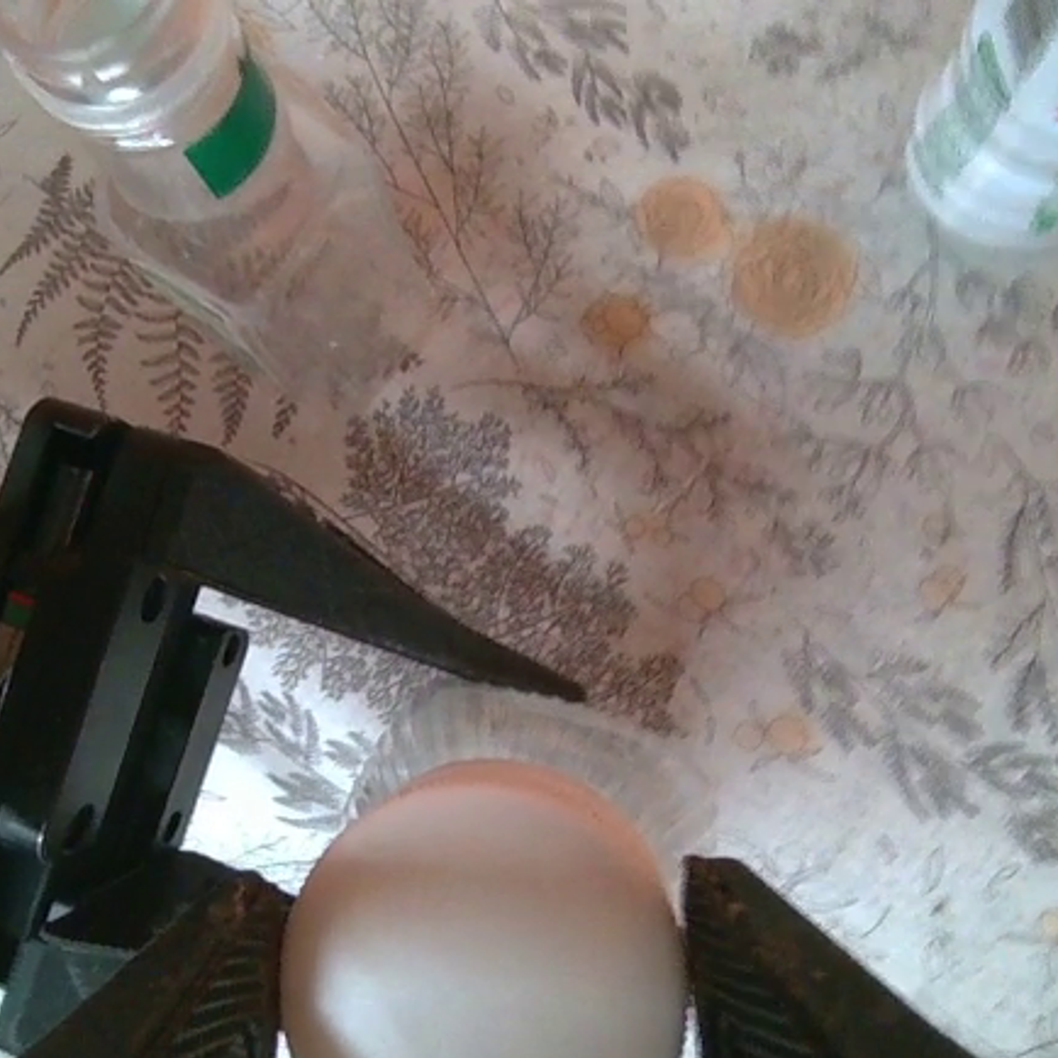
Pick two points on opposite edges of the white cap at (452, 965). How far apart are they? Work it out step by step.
Physical size ≈ 3.8 cm
Edges: (281, 965), (683, 965)
Size in pixels = 683 − 281 = 402 px
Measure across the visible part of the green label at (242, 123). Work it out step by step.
Physical size ≈ 2.5 cm
Edges: (205, 184), (270, 80)
Size in pixels = √((270 − 205)² + (184 − 80)²) = 123 px
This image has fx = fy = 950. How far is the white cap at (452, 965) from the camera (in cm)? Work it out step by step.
Distance from the camera = focal length × physical size ÷ size in pixels = 950 × 3.8 ÷ 402 = 9.0 cm
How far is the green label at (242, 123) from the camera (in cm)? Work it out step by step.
Distance from the camera = focal length × physical size ÷ size in pixels = 950 × 2.5 ÷ 123 = 19.3 cm
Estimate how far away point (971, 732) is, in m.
0.27
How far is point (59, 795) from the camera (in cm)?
14.8
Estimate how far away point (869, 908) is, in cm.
27.2
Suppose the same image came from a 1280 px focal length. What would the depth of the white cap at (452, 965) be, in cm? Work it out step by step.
Distance from the camera = focal length × physical size ÷ size in pixels = 1280 × 3.8 ÷ 402 = 12.1 cm
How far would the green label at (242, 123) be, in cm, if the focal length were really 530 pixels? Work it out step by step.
Distance from the camera = focal length × physical size ÷ size in pixels = 530 × 2.5 ÷ 123 = 10.8 cm
